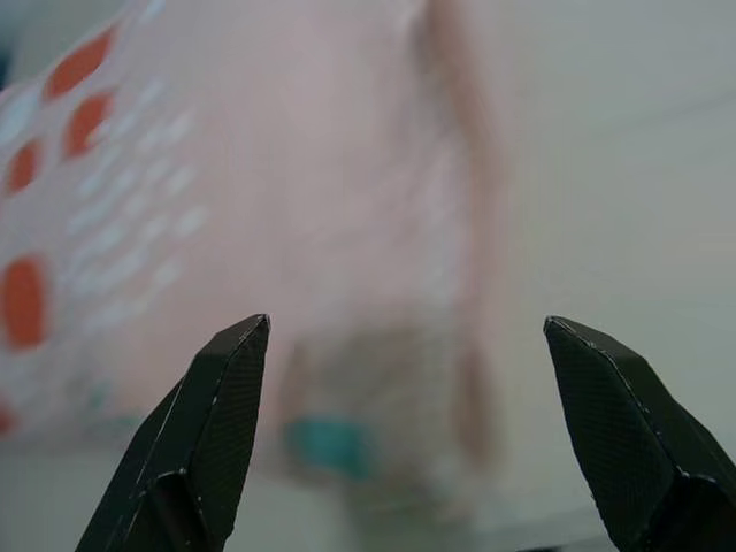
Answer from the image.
Which one is more in the foreground, the spot at pixel 492,145 or the spot at pixel 619,528?
Options: the spot at pixel 619,528 | the spot at pixel 492,145
Answer: the spot at pixel 619,528
Camera distance of the spot at pixel 681,514?
Options: 6.9 centimetres | 3.6 centimetres
Answer: 6.9 centimetres
Estimate the camera's range to the spot at pixel 168,407.
Options: 2.4 centimetres | 4.3 centimetres | 13.7 centimetres | 7.7 centimetres
Answer: 7.7 centimetres
what depth is the spot at pixel 142,432 at
Options: 7.3 centimetres | 19.7 centimetres | 12.0 centimetres | 32.3 centimetres
Answer: 7.3 centimetres
How far off is the spot at pixel 135,492 from whoever took this picture?
Options: 1.5 centimetres | 3.1 centimetres | 6.5 centimetres | 0.7 centimetres
Answer: 6.5 centimetres
Find the distance between the spot at pixel 626,349 and the camera.
Options: 9.0 centimetres | 4.8 centimetres | 16.8 centimetres
Answer: 9.0 centimetres
Distance, the spot at pixel 619,528 to the spot at pixel 168,407?
Options: 11.2 centimetres | 8.0 centimetres | 15.7 centimetres
Answer: 8.0 centimetres
